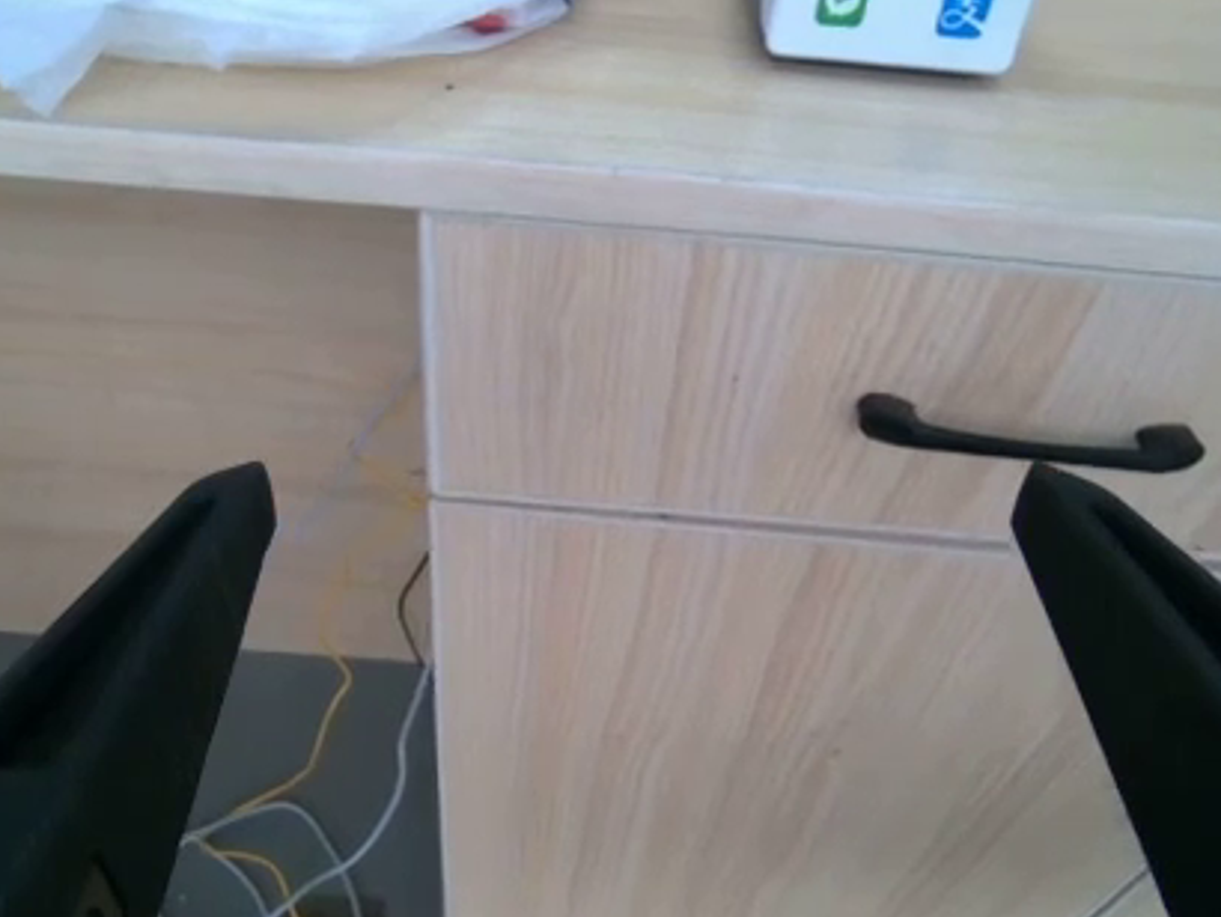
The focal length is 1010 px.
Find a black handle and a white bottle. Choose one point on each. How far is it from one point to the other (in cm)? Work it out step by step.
Black handle: pixel (1165, 454), depth ~ 35.1 cm
White bottle: pixel (942, 25), depth ~ 36.3 cm
Offset across the image ~ 17.3 cm
Depth offset = 36.3 - 35.1 = 1.2 cm
Straight-line distance = sqrt(offset across the image**2 + depth offset**2) = sqrt(17.3**2 + 1.2**2) = 17.3 cm
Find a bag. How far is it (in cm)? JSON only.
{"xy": [40, 25], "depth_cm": 28.8}
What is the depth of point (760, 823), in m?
0.597
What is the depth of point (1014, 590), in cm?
43.3
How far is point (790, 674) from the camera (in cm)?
48.4
